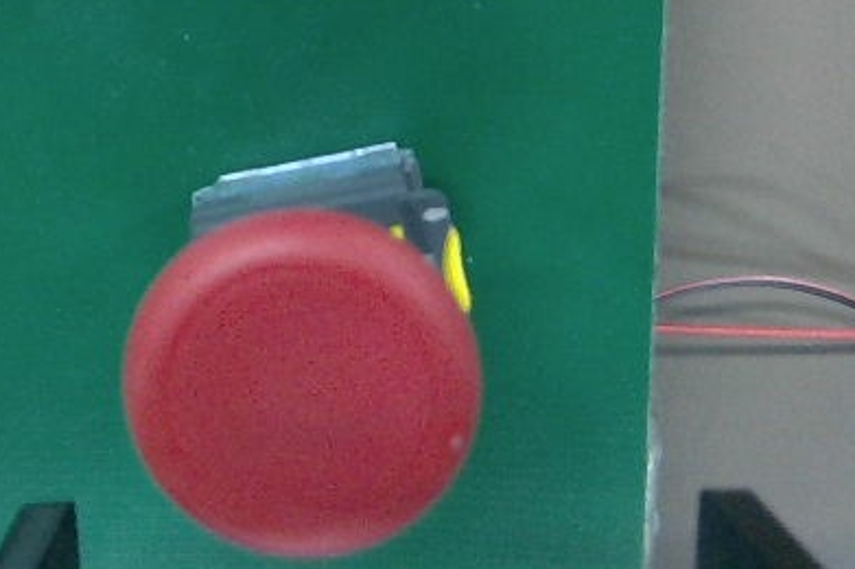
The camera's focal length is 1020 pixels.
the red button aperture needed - 5 cm
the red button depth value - 14 cm
